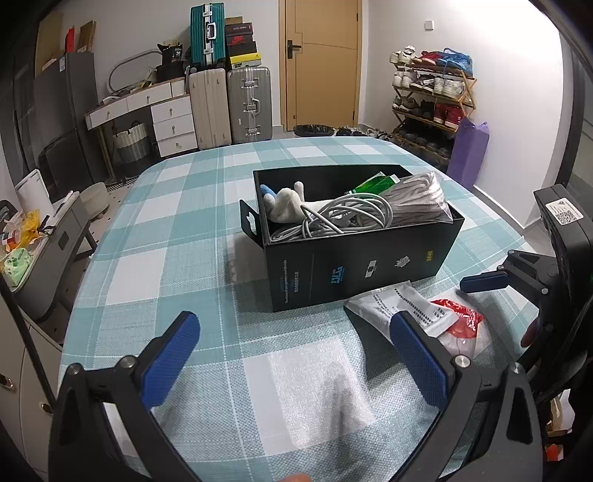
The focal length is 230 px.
[request] Camera distance of the spot at (x=226, y=94)?
A) 144.3 cm
B) 275.6 cm
C) 526.3 cm
D) 75.6 cm
[reply] A
[request] Distance from camera: which is greater, the spot at (x=129, y=249) or the spot at (x=371, y=106)?
A) the spot at (x=129, y=249)
B) the spot at (x=371, y=106)
[reply] B
[request] From this vantage point, how far off is the spot at (x=286, y=129)?
A) 227.5 cm
B) 106.2 cm
C) 1043.2 cm
D) 487.1 cm
[reply] A
[request] Between the spot at (x=226, y=94) and the spot at (x=286, y=129), how far is it?
A) 179.7 cm
B) 94.8 cm
[reply] B
[request] Next, the distance between the spot at (x=154, y=197) and the spot at (x=399, y=272).
A) 187.0 cm
B) 85.3 cm
C) 17.7 cm
D) 38.9 cm
[reply] D
[request] Pick the farther one: the spot at (x=154, y=197) or the spot at (x=399, y=272).
A) the spot at (x=399, y=272)
B) the spot at (x=154, y=197)
[reply] B
